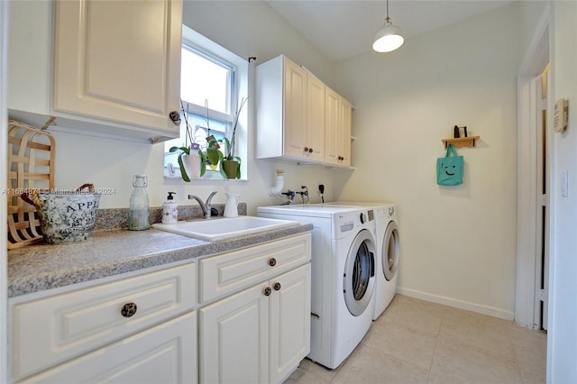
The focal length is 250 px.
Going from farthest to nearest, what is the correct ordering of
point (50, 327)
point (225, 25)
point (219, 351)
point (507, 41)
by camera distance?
1. point (507, 41)
2. point (225, 25)
3. point (219, 351)
4. point (50, 327)

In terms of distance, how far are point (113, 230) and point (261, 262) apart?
0.73m

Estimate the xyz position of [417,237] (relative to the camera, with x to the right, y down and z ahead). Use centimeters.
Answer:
(131, 46, 250)

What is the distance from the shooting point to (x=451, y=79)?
2.34 m

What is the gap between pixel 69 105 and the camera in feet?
2.76

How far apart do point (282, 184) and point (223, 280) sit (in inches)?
47.0

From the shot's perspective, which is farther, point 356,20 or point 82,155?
point 356,20

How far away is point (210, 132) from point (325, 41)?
1722 millimetres

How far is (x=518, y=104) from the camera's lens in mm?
2010

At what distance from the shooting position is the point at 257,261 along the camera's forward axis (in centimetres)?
111

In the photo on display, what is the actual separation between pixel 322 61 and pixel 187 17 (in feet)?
5.60

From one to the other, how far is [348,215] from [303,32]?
196cm

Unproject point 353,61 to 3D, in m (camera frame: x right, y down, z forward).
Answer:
(0.76, -1.52, 2.88)

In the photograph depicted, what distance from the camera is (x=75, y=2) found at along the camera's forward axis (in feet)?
2.74

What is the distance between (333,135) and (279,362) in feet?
6.24

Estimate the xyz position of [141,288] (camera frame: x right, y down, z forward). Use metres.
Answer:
(-0.43, 0.29, 0.73)

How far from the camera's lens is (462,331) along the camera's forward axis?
6.29ft

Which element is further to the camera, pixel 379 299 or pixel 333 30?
pixel 333 30

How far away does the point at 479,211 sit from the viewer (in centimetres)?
222

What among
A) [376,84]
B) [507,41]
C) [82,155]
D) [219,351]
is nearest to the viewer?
[219,351]

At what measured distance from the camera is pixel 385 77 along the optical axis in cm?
268

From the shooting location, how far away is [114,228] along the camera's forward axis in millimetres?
1189

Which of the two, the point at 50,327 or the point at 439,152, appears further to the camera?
the point at 439,152
